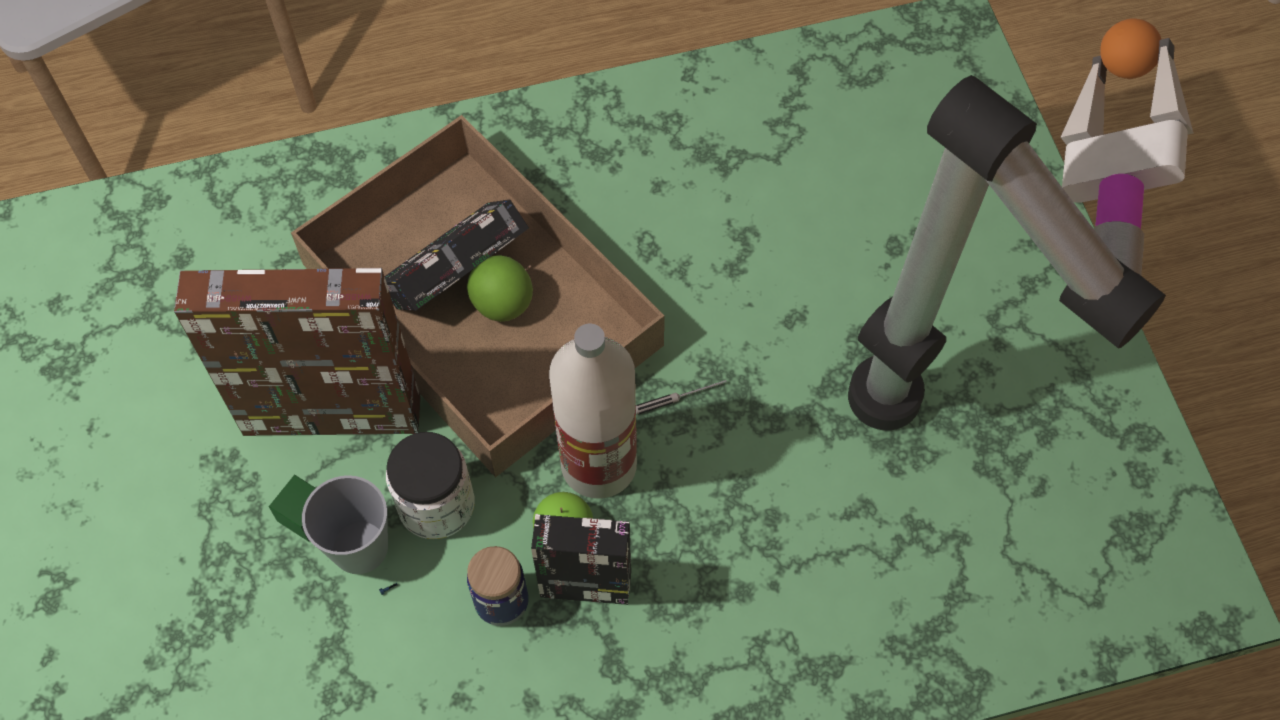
Q1. Which is the far one, the spot at pixel (468, 222) or the bottle seen at (595, 413)?
A1. The spot at pixel (468, 222).

Q2. What distance separates the jar seen at (497, 586) from the camera?
A2. Approximately 5.4 ft.

Q3. distance the spot at pixel (337, 145) and the bottle seen at (595, 413)
A3. Approximately 2.1 ft.

Q4. please estimate depth for the spot at pixel (1205, 312)
A4. Approximately 8.6 ft.

